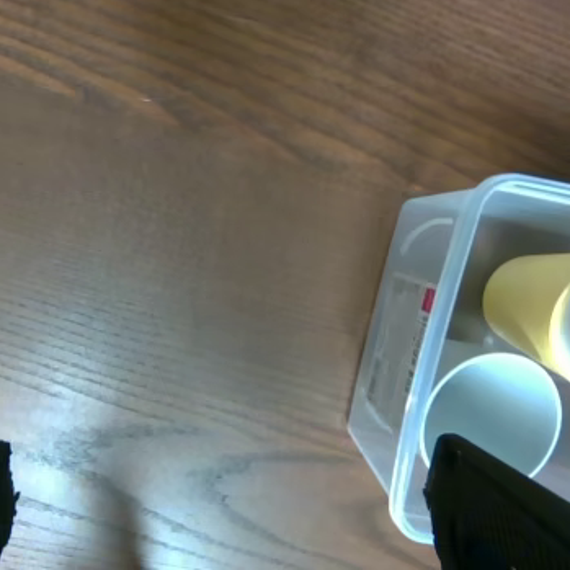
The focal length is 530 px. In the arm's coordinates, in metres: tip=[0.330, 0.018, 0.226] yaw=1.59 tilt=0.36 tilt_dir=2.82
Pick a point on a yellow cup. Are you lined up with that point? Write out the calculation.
Yellow cup: pixel (534, 283)
Where the gripper would land: (160, 286)
Offset right in the picture: about 0.201 m
Offset up in the picture: about 0.008 m
Picture right, in the arm's axes = (cos(yaw), sin(yaw)) = (cos(1.59), sin(1.59)) = (-0.019, 1.000)
Picture up, in the arm's axes = (-sin(yaw), cos(yaw)) = (-1.000, -0.019)
Move = offset right * picture right + offset up * picture up = 0.201 * (-0.019, 1.000) + 0.008 * (-1.000, -0.019) = (-0.012, 0.201) m
Target = tip + move = (0.330, 0.018) + (-0.012, 0.201) = (0.318, 0.219) m
Length of the move = sqrt((-0.012)^2 + 0.201^2) = 0.201 m
Lined up (within 0.02 m)? 0.201 >= 0.02, so no
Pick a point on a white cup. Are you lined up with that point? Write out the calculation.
White cup: pixel (494, 404)
Where the gripper would land: (160, 286)
Offset right in the picture: about 0.178 m
Offset up in the picture: about -0.056 m
Picture right, in the arm's axes = (cos(yaw), sin(yaw)) = (cos(1.59), sin(1.59)) = (-0.019, 1.000)
Picture up, in the arm's axes = (-sin(yaw), cos(yaw)) = (-1.000, -0.019)
Move = offset right * picture right + offset up * picture up = 0.178 * (-0.019, 1.000) + (-0.056) * (-1.000, -0.019) = (0.053, 0.179) m
Target = tip + move = (0.330, 0.018) + (0.053, 0.179) = (0.383, 0.197) m
Length of the move = sqrt(0.053^2 + 0.179^2) = 0.187 m
Lined up (within 0.02 m)? 0.187 >= 0.02, so no
